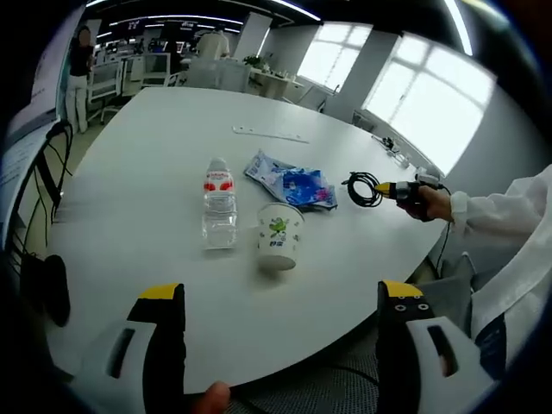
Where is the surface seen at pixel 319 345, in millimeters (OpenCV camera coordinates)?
(52, 191, 190)

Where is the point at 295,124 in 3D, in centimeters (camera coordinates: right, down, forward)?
(6.4, -37.0, 77.5)

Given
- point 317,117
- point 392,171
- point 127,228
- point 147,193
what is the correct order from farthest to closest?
point 317,117
point 392,171
point 147,193
point 127,228

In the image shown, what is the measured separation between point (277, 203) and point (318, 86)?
4.048 meters

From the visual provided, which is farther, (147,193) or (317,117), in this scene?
(317,117)

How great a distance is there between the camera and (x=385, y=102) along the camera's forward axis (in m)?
2.150

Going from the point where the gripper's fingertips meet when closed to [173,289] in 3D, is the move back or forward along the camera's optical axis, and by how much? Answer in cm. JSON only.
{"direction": "back", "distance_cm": 3.8}

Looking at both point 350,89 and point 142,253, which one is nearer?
point 142,253

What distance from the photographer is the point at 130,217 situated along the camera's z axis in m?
0.213

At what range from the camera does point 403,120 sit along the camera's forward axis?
6.520ft

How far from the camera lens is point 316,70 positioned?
330.8 cm

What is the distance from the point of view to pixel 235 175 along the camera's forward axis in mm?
373

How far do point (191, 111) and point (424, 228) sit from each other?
101.5 centimetres

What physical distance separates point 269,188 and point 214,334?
268 millimetres

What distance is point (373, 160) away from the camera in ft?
2.856

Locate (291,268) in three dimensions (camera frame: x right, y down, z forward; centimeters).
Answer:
(1.6, 9.7, 26.8)

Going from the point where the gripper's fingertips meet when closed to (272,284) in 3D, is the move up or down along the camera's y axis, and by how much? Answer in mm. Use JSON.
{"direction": "down", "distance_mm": 60}

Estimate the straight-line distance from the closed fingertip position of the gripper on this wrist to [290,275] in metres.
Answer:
0.145

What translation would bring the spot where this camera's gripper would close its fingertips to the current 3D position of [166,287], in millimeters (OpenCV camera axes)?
(-67, -1, -38)

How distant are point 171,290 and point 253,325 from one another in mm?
145

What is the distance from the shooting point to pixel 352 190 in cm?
45.6

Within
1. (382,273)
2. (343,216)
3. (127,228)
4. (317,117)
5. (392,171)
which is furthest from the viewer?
(317,117)

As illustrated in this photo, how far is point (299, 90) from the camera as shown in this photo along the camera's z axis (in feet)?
10.349

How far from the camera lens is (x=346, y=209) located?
0.437 m

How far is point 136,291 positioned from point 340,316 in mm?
288

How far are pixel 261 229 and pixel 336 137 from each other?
0.814m
